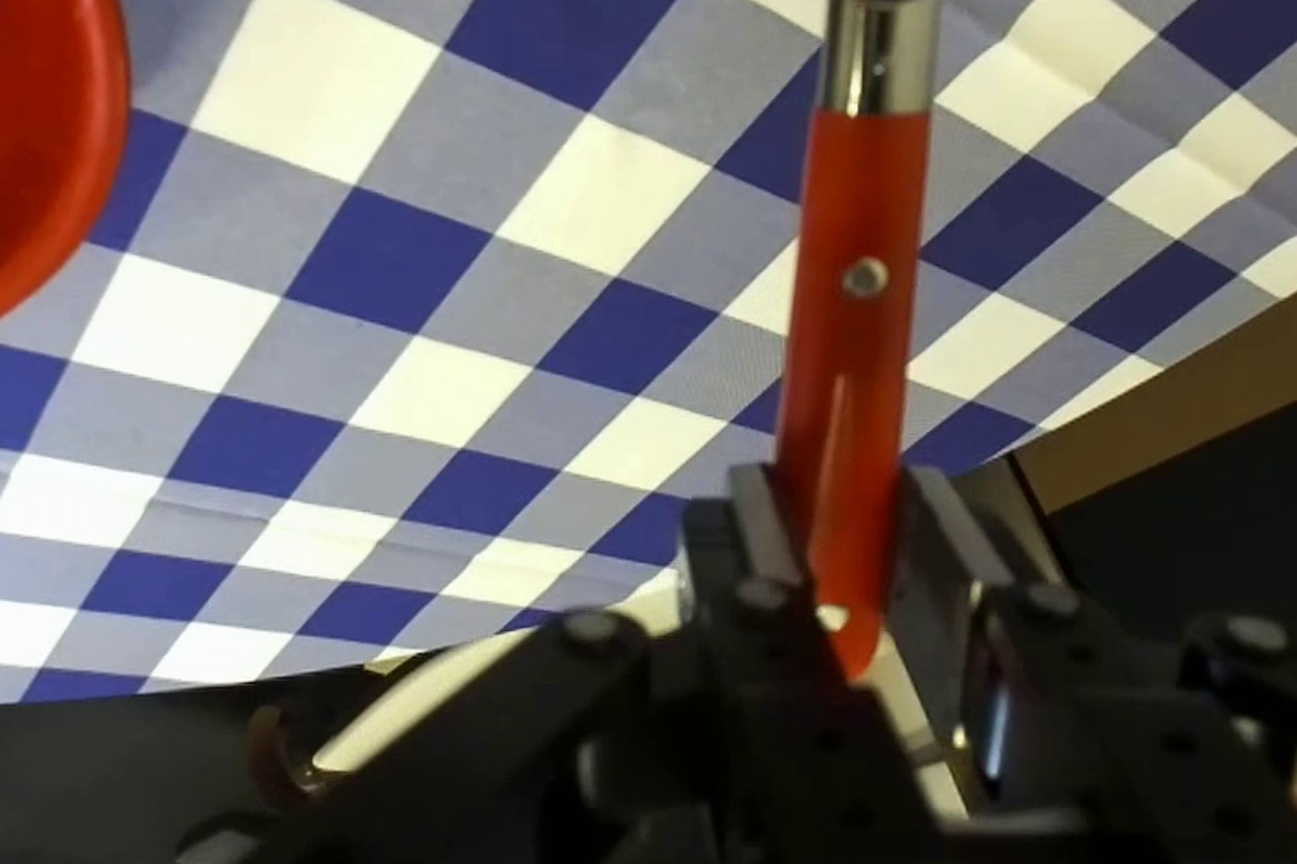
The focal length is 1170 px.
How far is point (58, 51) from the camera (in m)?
0.193
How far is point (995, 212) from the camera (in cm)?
33.8
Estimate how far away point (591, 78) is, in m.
0.272
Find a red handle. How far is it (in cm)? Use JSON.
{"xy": [865, 152], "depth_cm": 14.2}
